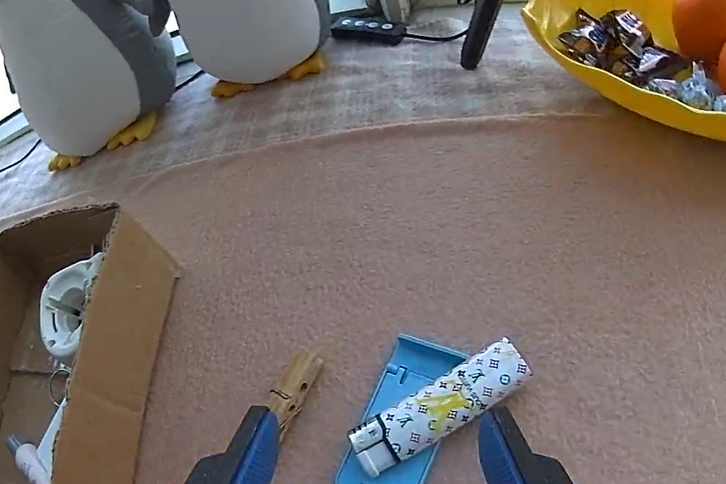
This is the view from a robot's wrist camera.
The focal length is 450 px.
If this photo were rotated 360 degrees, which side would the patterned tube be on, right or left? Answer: right
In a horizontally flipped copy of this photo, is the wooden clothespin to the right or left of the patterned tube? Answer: right
